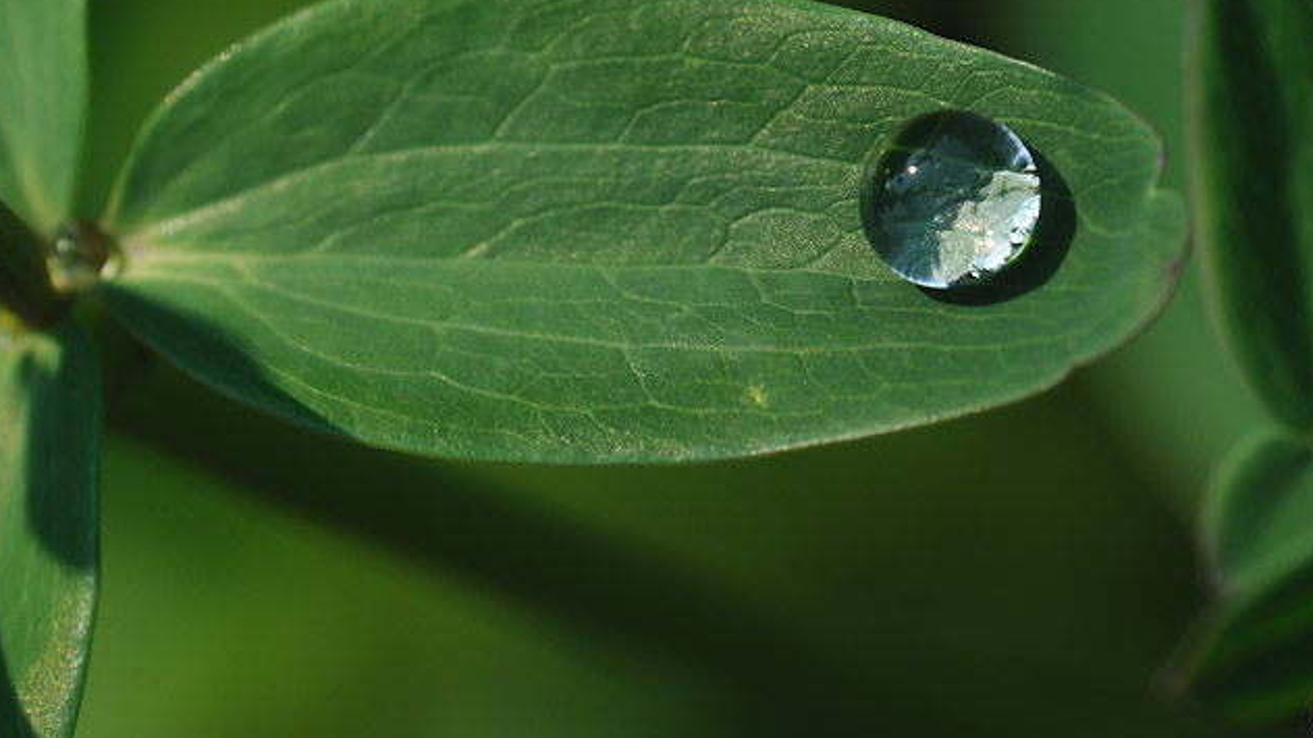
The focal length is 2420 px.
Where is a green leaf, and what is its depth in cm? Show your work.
Pixel: (611, 225)
Edges: (113, 208), (1176, 233)
Size in pixels = √((1176 - 113)² + (233 - 208)²) = 1063 px
Physical size ≈ 2.3 cm
Depth = focal length × physical size / size in pixels = 2420 × 2.3 / 1063 = 5.2 cm
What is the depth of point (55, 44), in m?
0.06
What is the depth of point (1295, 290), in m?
0.06
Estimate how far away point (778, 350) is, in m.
0.05
